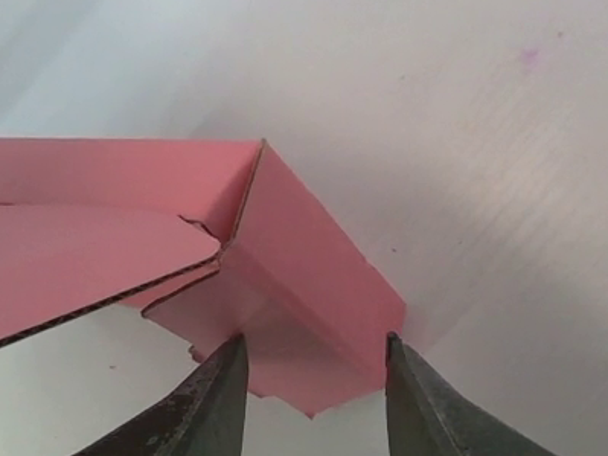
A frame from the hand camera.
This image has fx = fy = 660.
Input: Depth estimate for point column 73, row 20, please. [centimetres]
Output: ~39.3 cm
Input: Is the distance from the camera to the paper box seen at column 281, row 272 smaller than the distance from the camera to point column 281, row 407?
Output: yes
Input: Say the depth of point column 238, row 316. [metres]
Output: ~0.142 m
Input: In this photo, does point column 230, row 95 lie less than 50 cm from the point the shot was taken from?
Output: yes
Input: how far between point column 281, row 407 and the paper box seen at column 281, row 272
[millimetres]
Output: ~76 mm
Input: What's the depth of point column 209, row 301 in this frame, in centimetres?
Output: ~13.8 cm
